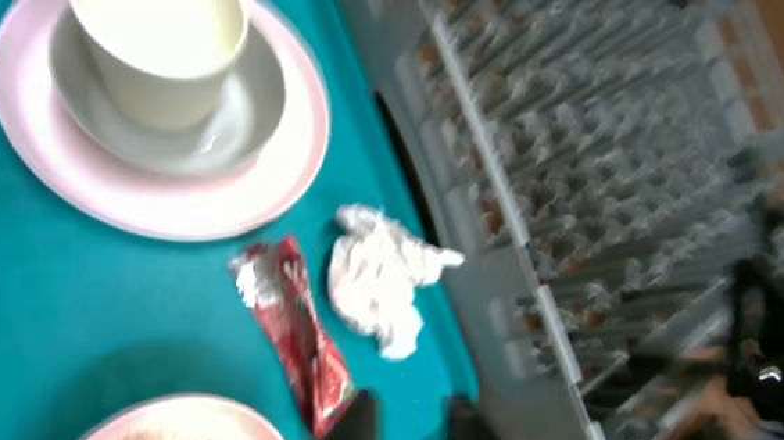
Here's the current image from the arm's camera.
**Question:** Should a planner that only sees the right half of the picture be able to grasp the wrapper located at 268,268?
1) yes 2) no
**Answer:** 2

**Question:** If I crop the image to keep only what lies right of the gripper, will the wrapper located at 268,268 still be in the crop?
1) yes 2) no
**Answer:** 2

